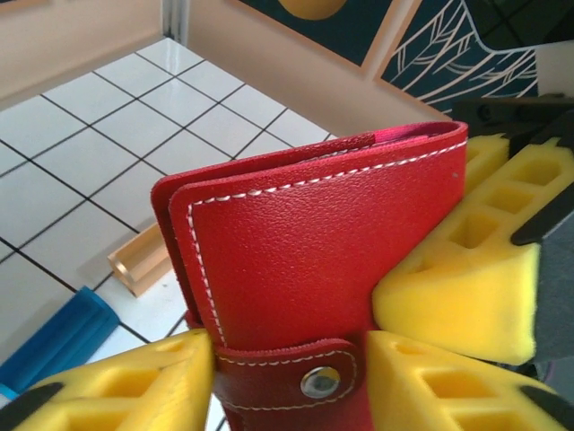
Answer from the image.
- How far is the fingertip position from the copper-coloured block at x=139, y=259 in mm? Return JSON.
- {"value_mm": 362}
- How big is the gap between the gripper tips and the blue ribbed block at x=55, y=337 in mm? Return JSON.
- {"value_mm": 340}
